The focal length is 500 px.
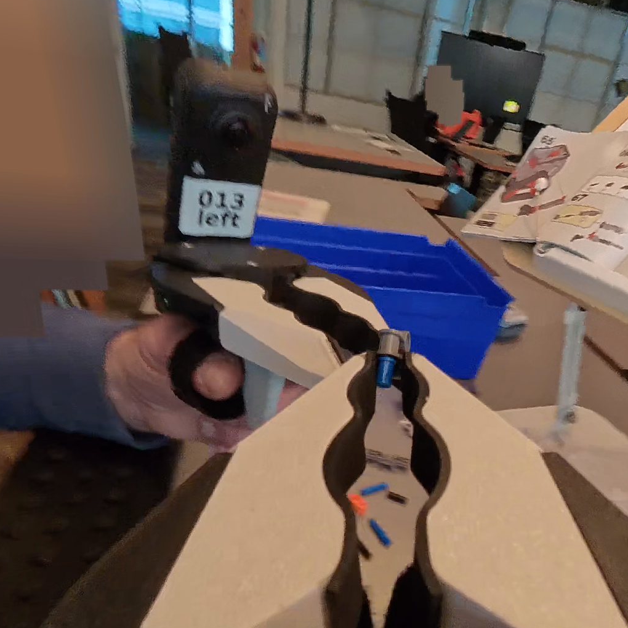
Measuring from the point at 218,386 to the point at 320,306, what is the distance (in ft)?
0.19

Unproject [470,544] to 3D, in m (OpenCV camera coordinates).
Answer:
(0.024, 0.035, 0.068)

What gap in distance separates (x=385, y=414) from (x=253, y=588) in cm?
40.7

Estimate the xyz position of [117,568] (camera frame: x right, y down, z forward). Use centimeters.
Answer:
(-2.8, 3.7, 7.1)

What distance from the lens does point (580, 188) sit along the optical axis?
0.39 metres

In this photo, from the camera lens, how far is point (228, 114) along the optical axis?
0.26 metres

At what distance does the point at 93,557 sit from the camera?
10.62 inches

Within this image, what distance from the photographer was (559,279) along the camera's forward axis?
1.179ft

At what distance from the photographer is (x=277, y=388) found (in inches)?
7.82

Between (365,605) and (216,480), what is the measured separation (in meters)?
0.23

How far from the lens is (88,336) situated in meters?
0.33

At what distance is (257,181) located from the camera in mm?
284

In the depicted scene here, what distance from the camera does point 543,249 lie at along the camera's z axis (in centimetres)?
37.0

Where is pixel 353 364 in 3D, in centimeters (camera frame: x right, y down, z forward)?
(1.0, 1.3, 12.2)

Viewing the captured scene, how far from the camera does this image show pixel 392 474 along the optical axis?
37.9cm
